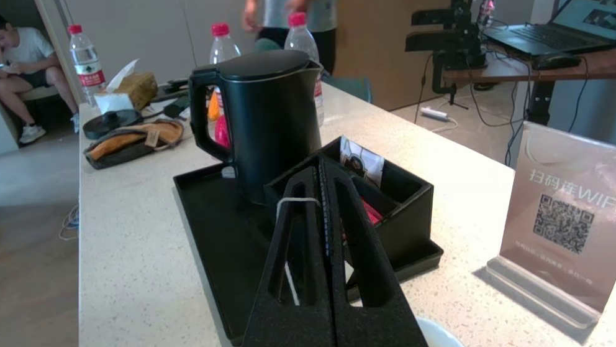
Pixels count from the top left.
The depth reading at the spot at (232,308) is 0.40 m.
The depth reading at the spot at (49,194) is 2.44 m.
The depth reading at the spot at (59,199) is 2.35 m.
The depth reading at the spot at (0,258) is 1.93 m.
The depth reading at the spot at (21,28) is 3.10 m.
